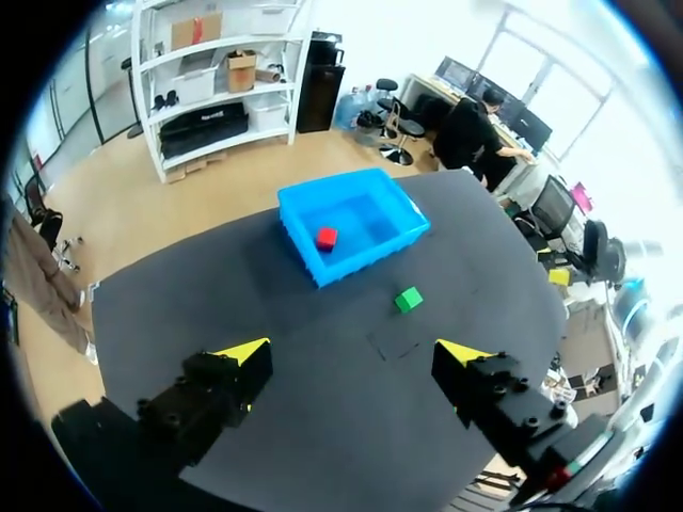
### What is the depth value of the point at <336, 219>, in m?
0.428 metres.

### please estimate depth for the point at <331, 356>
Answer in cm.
30.5 centimetres.

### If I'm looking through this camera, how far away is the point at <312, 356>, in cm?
29.8 centimetres.

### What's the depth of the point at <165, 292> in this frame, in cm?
27.1 centimetres.

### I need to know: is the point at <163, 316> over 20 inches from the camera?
No.

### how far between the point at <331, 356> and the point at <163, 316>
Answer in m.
0.276 metres.

